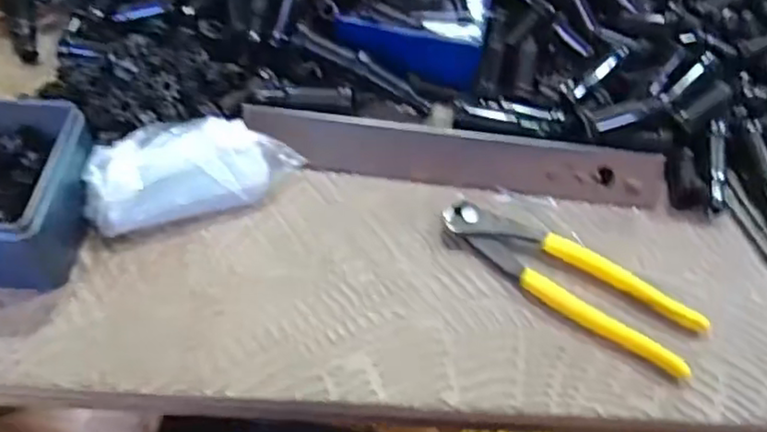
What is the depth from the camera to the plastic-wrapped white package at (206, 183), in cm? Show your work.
Opposite edges: (85, 212), (306, 159)
Physical size parallel to the image plane ≈ 14.6 cm
Size in the image = √((306 − 85)² + (212 − 159)²) = 227 px
Focal length ≈ 660 px
Depth = focal length × physical size / size in the image = 660 × 14.6 / 227 = 42.4 cm
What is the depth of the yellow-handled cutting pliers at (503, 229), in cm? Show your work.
Opposite edges: (442, 218), (689, 366)
Physical size parallel to the image plane ≈ 17.9 cm
Size in the image = √((689 − 442)² + (366 − 218)²) = 288 px
Depth = focal length × physical size / size in the image = 660 × 17.9 / 288 = 41.0 cm
